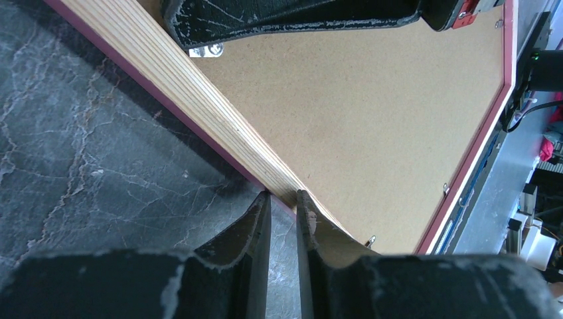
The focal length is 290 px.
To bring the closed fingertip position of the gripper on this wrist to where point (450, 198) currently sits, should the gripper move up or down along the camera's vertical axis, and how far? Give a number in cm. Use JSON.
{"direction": "down", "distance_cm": 2.6}

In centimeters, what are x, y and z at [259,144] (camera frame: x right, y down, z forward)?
(-1.2, -0.7, 12.5)

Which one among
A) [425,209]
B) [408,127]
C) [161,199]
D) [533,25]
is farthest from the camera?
[533,25]

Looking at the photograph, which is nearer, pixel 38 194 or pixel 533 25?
pixel 38 194

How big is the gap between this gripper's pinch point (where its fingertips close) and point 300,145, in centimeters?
3.1

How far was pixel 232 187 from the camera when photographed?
5.74 inches

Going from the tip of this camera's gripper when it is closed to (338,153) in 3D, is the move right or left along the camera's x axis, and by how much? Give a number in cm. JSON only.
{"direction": "right", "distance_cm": 3.5}

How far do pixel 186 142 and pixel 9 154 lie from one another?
56 millimetres

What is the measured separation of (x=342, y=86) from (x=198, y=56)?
3.50 inches

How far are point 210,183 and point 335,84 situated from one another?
0.293ft

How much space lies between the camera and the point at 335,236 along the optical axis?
0.086 meters

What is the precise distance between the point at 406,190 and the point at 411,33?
134 mm

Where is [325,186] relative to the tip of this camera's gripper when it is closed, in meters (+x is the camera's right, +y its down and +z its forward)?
(0.027, -0.002, 0.035)

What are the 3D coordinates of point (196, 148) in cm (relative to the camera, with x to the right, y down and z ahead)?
(-4.0, -0.5, 12.8)

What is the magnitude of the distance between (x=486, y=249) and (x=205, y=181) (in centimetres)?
72.7

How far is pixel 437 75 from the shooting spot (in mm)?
244

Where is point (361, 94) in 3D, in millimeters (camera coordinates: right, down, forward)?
(48, -42, 183)

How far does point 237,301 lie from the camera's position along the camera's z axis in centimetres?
5.4

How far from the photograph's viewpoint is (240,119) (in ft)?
0.379

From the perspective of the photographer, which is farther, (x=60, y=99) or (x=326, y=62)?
(x=326, y=62)

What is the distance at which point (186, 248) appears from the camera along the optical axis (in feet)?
0.447

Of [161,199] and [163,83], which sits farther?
[161,199]

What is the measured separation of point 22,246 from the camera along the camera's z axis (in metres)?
0.095

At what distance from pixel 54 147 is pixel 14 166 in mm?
11

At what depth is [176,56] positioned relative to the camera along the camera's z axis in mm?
94

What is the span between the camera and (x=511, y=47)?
13.28 inches

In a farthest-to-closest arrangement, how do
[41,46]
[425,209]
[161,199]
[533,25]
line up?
1. [533,25]
2. [425,209]
3. [161,199]
4. [41,46]
